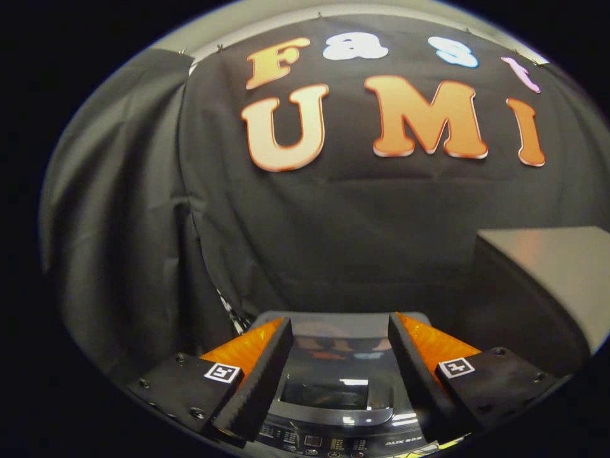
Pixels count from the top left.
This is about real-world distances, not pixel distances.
Input: I'd like to know the distance between the point at (180, 186) and the point at (240, 143).
Output: 29.9 cm
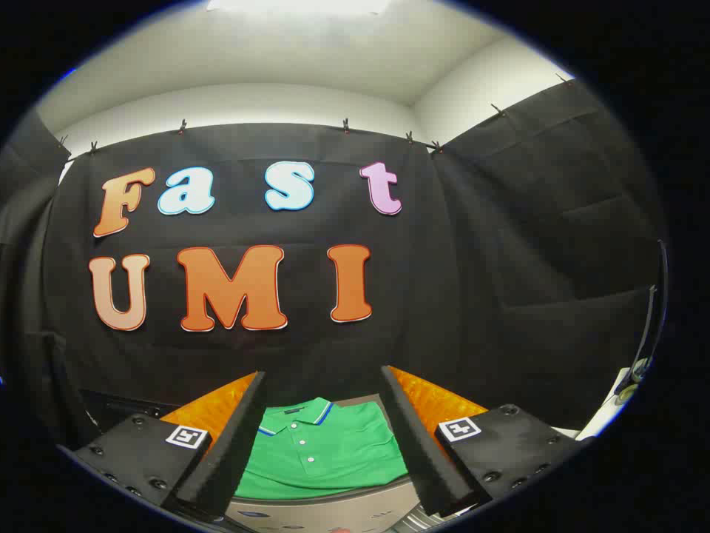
Input: I'd like to know the distance between the point at (192, 251) and the point at (306, 208).
Output: 48.9 cm
